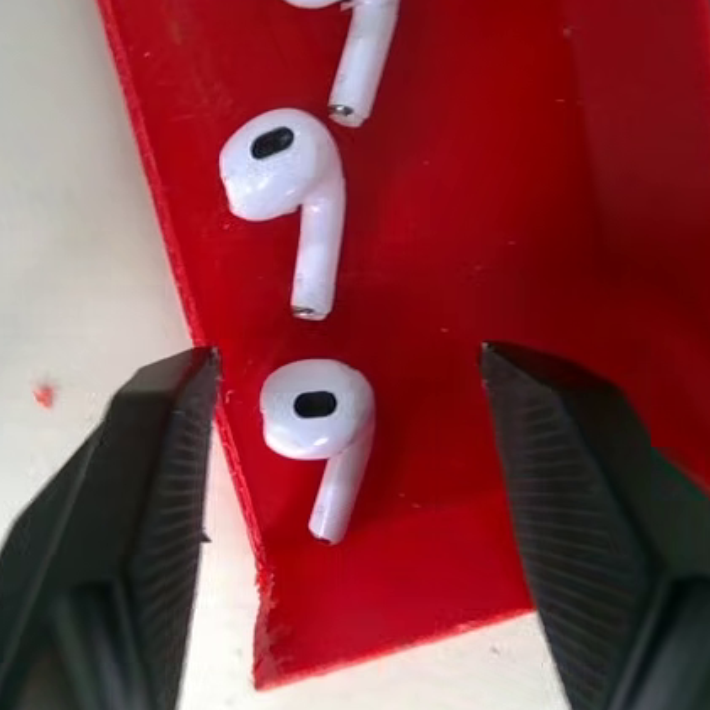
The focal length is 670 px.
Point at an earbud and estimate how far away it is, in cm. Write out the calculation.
Position in the image: (317, 403)
Opposite edges: (317, 360), (317, 537)
Apparent size = 537 − 360 = 177 px
Real size ≈ 3.6 cm
Distance from the camera = focal length × real size ÷ apparent size = 670 × 3.6 ÷ 177 = 13.6 cm
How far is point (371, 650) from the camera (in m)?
0.110
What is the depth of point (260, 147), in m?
0.120
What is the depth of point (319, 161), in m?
0.121
